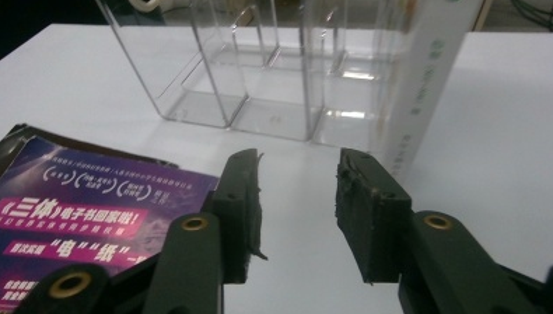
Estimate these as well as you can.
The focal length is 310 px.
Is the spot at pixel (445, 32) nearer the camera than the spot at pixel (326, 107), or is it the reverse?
the spot at pixel (445, 32)
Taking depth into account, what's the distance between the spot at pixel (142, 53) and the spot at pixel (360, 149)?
20.9 cm
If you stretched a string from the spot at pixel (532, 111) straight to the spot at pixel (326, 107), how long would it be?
16.9 cm
